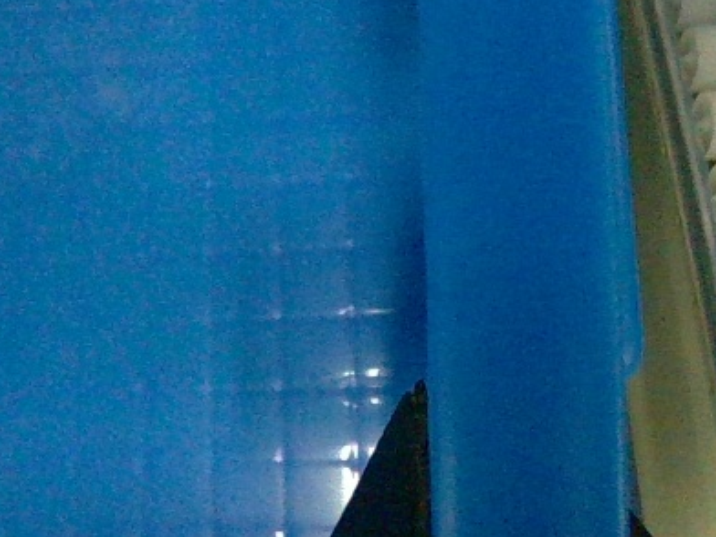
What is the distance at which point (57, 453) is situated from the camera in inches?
8.74

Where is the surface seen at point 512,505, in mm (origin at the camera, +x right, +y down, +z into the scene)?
(13, 20, 63)

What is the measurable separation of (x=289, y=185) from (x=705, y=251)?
6.38 inches

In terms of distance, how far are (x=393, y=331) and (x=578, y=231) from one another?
0.589 feet

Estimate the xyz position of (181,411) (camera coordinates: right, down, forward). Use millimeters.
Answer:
(-51, 42, 219)

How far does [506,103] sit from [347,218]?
0.595ft

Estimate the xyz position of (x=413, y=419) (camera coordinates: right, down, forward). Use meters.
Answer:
(0.006, 0.017, 0.082)

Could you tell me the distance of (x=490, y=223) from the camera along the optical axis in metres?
0.063

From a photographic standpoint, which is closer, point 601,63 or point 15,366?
point 601,63

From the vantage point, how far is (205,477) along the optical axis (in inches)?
8.82

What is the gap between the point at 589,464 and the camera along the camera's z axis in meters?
0.061

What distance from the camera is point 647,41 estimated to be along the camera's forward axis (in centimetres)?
31.6

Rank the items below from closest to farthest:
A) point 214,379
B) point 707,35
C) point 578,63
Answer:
point 578,63 → point 214,379 → point 707,35

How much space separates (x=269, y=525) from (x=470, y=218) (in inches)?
7.46

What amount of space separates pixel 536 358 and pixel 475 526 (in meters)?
0.016

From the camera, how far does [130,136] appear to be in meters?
0.238

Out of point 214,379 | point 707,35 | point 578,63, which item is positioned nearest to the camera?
point 578,63

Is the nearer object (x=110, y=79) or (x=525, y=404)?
(x=525, y=404)

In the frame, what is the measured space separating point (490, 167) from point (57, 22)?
229 mm

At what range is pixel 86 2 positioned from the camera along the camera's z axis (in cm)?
24.7

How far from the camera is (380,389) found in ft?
0.763

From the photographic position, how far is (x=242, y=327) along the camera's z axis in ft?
0.732

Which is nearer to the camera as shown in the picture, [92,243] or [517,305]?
[517,305]
